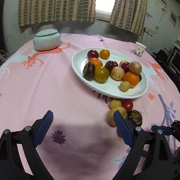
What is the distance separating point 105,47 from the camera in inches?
15.95

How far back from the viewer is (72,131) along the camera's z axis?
141mm

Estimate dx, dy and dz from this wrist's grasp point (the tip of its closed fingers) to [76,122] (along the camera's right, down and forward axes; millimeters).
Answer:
(-15, 31, 23)

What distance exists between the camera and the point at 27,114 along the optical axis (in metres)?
0.14

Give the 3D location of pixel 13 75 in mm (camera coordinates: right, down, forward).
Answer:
(-243, -46, 184)

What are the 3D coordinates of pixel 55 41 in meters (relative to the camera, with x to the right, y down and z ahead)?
(-0.149, -0.214, 0.310)

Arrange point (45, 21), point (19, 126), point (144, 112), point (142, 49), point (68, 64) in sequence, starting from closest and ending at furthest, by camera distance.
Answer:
point (19, 126) < point (144, 112) < point (68, 64) < point (142, 49) < point (45, 21)

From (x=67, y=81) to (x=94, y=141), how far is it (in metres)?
0.16

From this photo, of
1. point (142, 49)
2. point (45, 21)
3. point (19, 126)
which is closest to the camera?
point (19, 126)

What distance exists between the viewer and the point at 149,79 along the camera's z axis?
0.978 ft

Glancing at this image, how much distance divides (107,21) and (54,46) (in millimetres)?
849

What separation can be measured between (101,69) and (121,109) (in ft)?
0.35

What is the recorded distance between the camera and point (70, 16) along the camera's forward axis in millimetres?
569

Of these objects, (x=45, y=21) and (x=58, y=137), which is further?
(x=45, y=21)

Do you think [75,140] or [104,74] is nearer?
[75,140]

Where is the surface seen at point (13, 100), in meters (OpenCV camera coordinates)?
(-0.182, 0.027, 0.141)

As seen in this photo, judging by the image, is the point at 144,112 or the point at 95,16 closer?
the point at 144,112

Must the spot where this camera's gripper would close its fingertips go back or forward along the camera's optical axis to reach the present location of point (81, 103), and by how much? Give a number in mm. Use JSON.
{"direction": "forward", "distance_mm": 53}

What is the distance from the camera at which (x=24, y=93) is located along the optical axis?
0.16 m

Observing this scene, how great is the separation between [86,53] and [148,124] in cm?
30.4

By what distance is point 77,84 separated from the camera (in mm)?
216

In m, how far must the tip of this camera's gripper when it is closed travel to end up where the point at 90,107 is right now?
0.05

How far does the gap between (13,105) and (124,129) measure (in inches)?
8.73

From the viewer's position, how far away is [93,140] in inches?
5.35

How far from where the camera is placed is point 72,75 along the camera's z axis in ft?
0.76

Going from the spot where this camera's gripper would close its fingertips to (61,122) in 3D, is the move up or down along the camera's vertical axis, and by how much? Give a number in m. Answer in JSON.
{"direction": "down", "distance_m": 0.031}

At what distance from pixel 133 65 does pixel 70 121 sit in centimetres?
20.1
